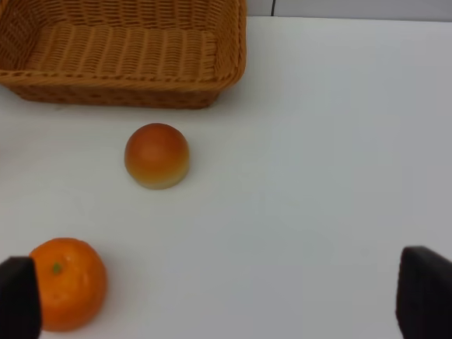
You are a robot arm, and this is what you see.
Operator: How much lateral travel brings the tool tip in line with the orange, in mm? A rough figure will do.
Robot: 101 millimetres left
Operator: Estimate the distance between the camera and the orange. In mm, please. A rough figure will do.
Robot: about 352 millimetres
